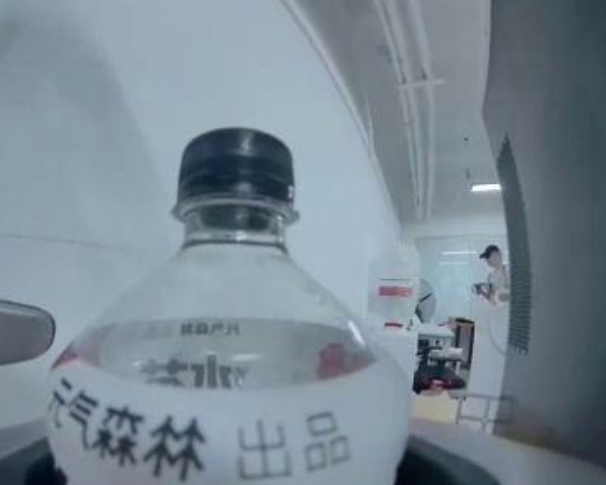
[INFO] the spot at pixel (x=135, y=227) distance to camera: 10.5 inches.
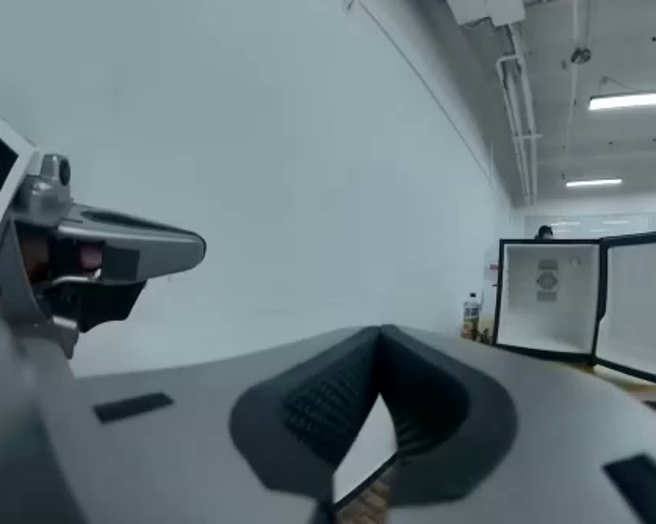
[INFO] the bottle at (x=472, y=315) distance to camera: 40.6 inches.
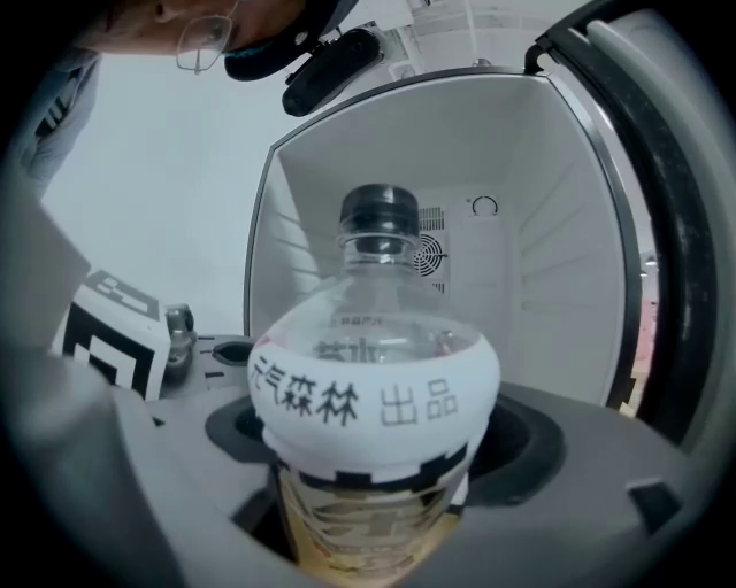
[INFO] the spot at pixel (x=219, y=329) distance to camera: 17.0 inches.
